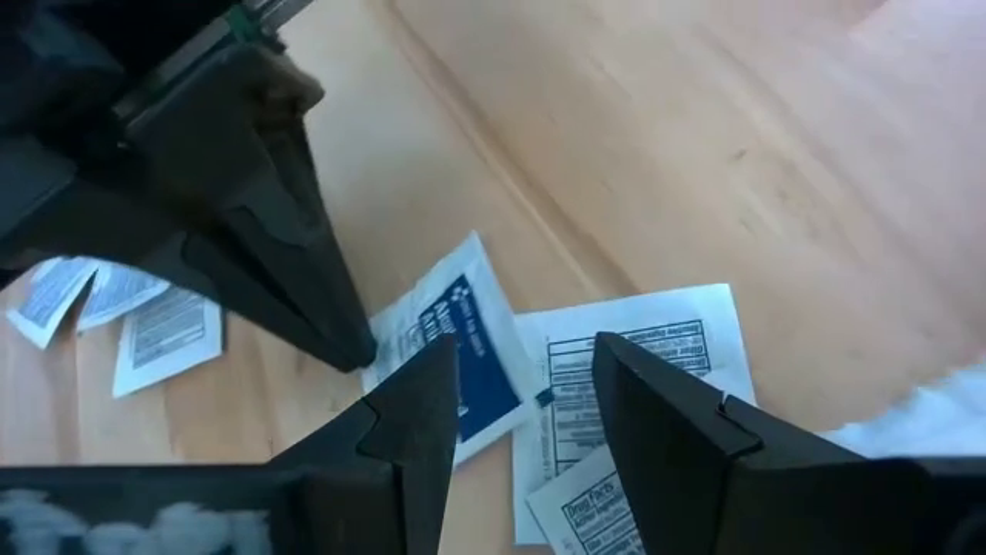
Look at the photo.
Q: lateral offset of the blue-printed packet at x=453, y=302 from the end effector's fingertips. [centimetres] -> left 2.0 centimetres
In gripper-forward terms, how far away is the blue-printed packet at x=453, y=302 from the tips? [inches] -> 1.0 inches
